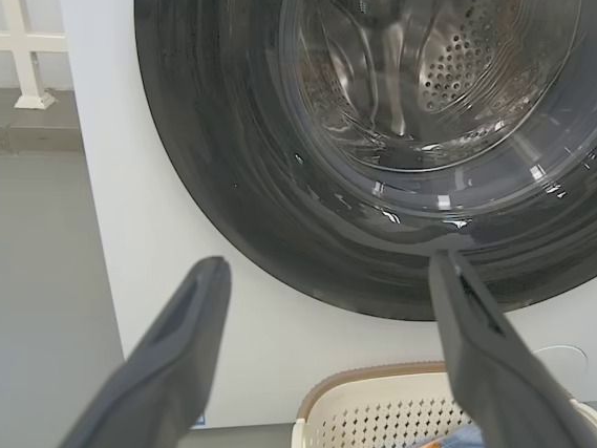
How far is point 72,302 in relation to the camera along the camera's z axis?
704 mm

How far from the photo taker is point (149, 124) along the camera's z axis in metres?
0.356

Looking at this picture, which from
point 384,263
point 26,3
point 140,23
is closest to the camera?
point 140,23

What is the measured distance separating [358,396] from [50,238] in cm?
53.6

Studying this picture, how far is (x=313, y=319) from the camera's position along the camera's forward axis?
47.7 centimetres

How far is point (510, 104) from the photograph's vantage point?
1.355 ft

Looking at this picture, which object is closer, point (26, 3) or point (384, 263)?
point (384, 263)

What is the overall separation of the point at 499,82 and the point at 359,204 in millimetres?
154

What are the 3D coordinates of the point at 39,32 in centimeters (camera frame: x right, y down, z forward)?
(-46.6, -34.7, 93.7)

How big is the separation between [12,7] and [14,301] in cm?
52.6

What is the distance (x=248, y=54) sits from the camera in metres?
0.336

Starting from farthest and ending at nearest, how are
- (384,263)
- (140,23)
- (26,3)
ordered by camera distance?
(26,3), (384,263), (140,23)

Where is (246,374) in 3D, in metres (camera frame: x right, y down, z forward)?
(-0.048, 0.140, 0.509)

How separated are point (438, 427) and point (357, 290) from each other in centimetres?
20.1

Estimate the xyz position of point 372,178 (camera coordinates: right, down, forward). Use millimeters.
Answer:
(64, -39, 440)

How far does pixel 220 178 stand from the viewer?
36.7 cm

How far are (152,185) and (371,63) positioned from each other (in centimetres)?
19.0

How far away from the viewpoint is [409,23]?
376 mm

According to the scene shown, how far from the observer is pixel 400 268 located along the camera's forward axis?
0.428 m

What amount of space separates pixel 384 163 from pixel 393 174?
1.5cm

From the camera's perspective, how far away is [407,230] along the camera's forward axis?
16.73 inches

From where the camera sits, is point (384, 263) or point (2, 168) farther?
point (2, 168)
